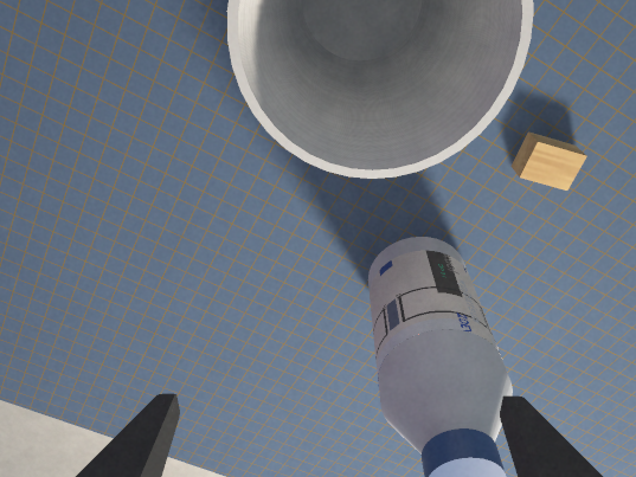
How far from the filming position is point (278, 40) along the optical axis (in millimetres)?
194

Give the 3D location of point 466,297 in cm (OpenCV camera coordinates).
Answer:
(7.2, 2.9, 25.7)

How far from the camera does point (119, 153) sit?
27.9 cm

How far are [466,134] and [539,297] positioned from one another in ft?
0.635

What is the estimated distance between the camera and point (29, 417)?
1458 millimetres

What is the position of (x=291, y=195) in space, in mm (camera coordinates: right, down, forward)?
(-14, -23, 289)

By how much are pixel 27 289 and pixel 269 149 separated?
177mm

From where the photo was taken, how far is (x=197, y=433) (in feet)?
1.277

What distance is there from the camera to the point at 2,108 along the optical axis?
26.8 cm

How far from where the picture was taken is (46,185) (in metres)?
0.289

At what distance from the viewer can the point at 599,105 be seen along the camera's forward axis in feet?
0.854

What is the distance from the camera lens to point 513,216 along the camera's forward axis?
29.2 centimetres

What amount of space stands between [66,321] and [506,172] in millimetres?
279

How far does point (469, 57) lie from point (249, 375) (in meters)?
0.255
